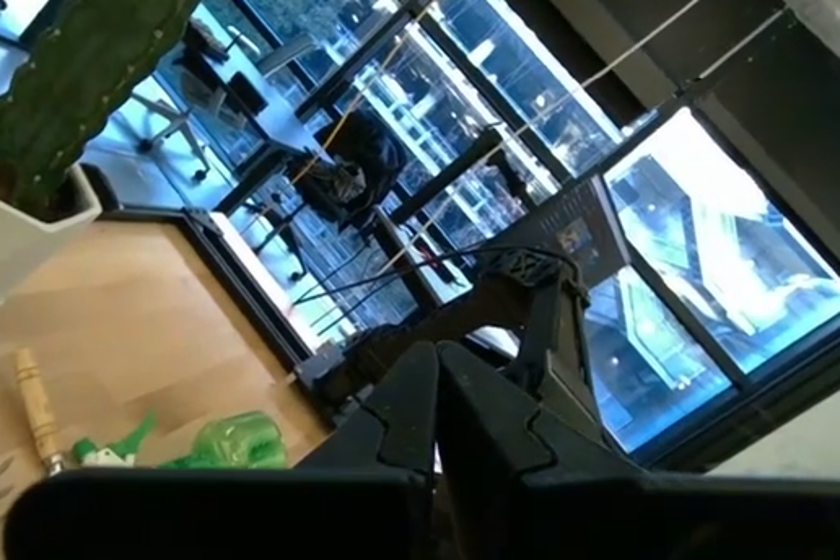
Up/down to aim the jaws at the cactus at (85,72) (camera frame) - up
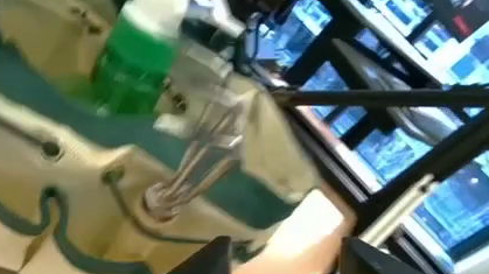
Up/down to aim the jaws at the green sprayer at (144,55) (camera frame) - up
